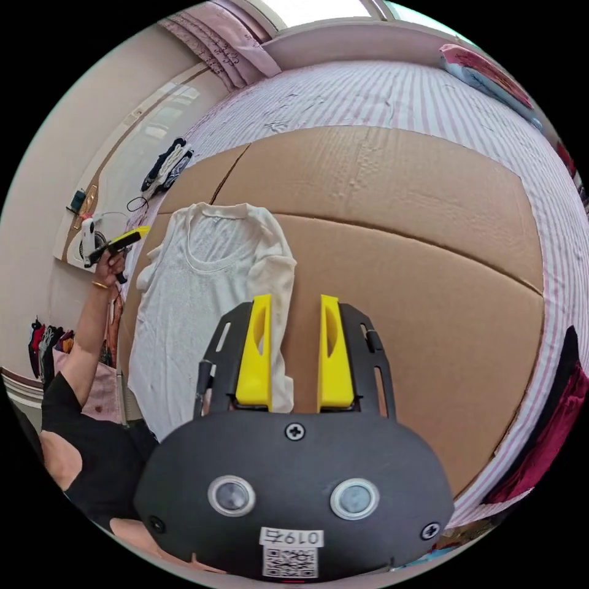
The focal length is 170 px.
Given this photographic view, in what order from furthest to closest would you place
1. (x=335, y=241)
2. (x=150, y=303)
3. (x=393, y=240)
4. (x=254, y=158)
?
1. (x=150, y=303)
2. (x=254, y=158)
3. (x=335, y=241)
4. (x=393, y=240)

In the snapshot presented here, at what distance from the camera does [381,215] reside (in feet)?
0.642

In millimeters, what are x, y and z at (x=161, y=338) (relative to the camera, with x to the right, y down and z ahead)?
(-332, 98, 345)

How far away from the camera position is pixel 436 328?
0.486 ft

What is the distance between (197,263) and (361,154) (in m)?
0.377

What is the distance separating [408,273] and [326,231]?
0.121 metres

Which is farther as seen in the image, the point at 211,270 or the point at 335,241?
the point at 211,270

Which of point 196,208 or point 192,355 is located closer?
point 192,355

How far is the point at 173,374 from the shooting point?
0.304 meters

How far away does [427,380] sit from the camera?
0.141 meters

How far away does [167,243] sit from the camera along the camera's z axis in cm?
41.8

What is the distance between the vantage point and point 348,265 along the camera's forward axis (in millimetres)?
204

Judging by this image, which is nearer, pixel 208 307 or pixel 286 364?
pixel 286 364

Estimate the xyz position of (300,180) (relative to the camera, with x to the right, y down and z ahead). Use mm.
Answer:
(10, -209, 261)

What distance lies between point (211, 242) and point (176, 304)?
16.1 centimetres

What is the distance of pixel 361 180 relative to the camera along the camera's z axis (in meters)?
0.215

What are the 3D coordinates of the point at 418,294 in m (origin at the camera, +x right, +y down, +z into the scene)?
(0.138, -0.006, 0.164)

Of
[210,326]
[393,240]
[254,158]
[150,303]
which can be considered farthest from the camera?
[150,303]

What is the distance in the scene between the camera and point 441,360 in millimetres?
139

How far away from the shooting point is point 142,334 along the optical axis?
16.00 inches

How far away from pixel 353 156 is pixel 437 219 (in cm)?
17.7

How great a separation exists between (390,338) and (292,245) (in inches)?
6.99

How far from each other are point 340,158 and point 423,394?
0.368 metres
